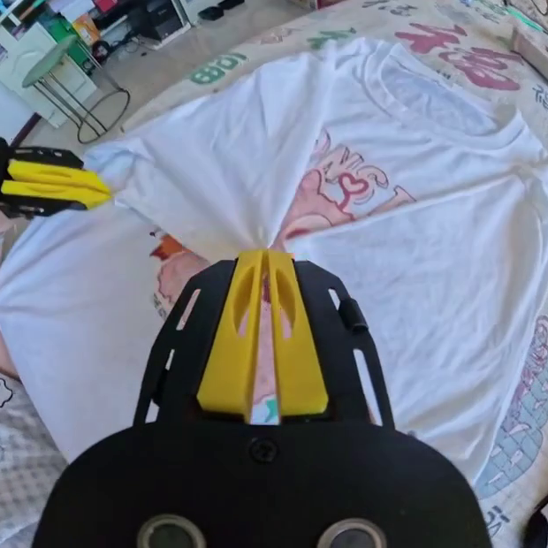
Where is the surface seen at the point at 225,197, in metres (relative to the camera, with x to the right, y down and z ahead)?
(-0.044, -0.070, 0.219)

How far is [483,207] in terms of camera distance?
0.172m

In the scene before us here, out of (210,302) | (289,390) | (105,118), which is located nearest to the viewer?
(289,390)

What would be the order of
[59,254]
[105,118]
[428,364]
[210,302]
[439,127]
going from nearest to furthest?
[210,302] < [428,364] < [439,127] < [59,254] < [105,118]

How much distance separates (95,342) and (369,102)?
376 millimetres

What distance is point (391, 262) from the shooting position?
0.178 meters

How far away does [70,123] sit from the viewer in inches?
42.10

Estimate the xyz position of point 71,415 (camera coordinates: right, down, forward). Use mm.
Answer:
(-222, 161, 194)

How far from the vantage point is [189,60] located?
3.179ft

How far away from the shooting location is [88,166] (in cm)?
25.2

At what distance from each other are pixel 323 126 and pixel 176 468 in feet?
0.859

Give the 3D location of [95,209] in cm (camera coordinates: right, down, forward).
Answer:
(-21.0, -7.3, 24.0)

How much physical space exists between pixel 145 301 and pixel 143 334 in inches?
1.17

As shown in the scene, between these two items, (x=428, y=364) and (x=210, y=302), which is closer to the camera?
(x=210, y=302)

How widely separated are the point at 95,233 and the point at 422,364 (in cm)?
33.6

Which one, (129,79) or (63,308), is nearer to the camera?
(63,308)

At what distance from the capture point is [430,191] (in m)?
0.182

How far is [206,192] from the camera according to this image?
0.224 m

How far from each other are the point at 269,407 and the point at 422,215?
7.64 inches

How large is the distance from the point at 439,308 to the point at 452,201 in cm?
9.4

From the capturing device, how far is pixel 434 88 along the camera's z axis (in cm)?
20.3

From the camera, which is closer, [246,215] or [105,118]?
[246,215]

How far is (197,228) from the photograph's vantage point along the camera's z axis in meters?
0.216
